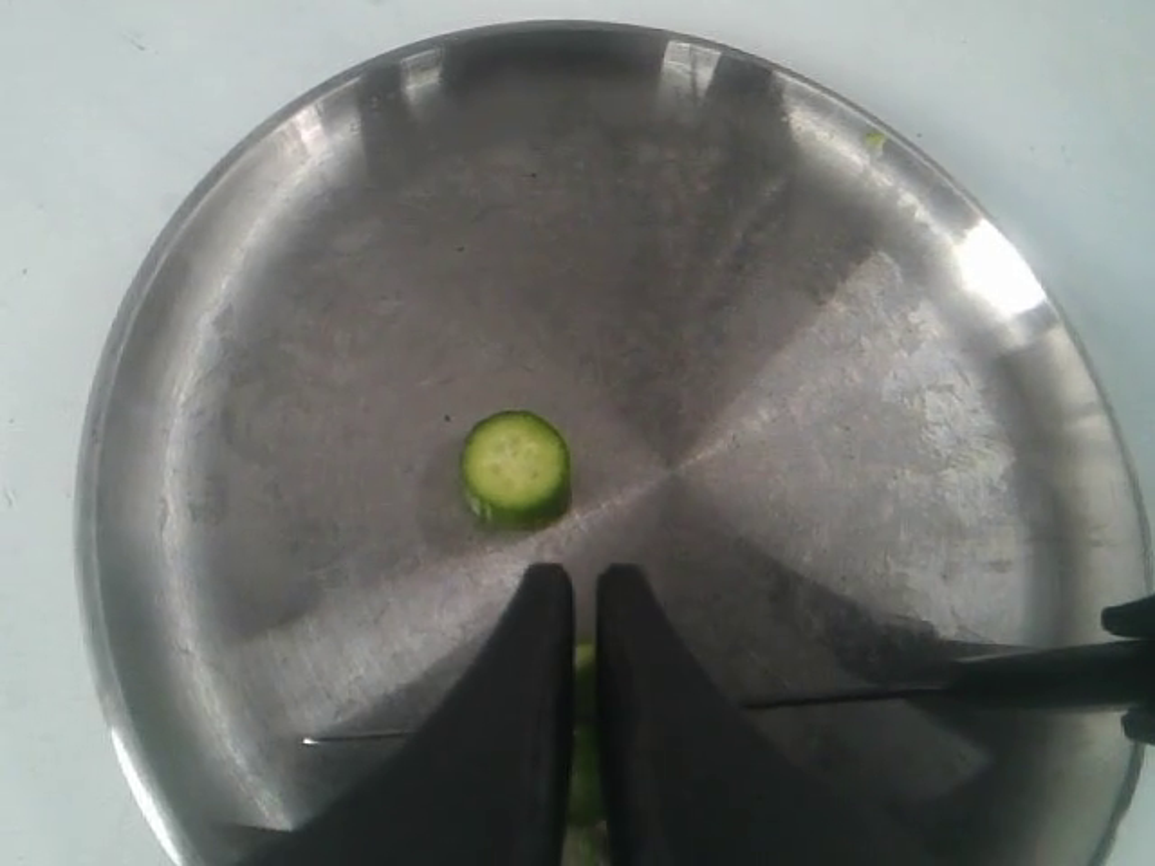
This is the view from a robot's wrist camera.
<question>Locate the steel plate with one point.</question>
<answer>(814,361)</answer>
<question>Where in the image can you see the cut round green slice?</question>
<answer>(517,469)</answer>
